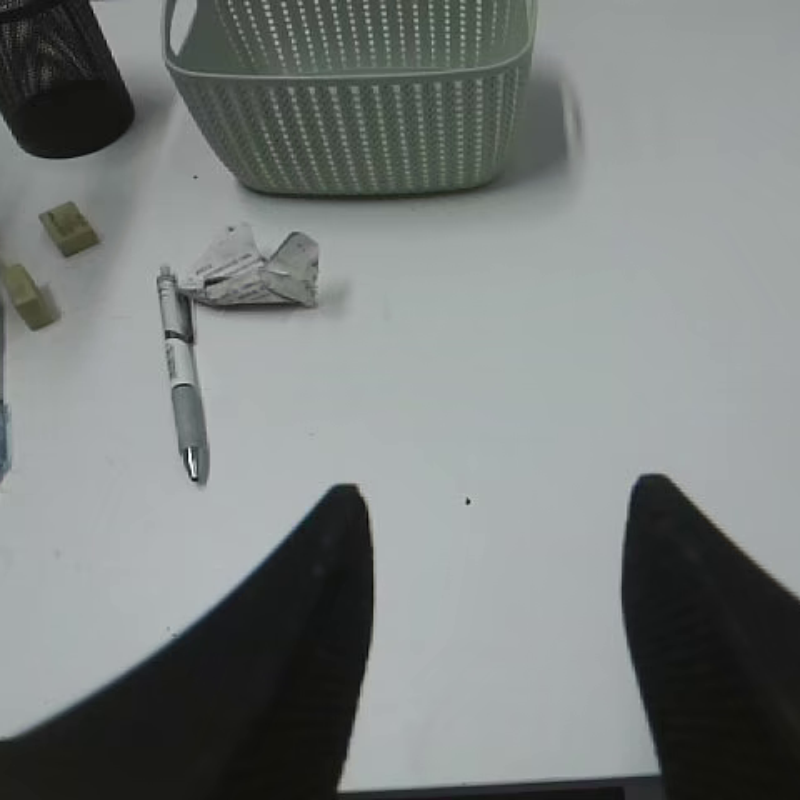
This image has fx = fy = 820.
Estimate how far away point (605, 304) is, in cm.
44.4
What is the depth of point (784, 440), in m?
0.388
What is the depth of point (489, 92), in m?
0.442
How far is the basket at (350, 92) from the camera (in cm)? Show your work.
Physical size ≈ 18.5 cm
Opposite edges: (182, 98), (522, 98)
Size in the image = 522 - 182 = 340 px
Distance = focal length * physical size / size in the image = 820 * 18.5 / 340 = 44.6 cm
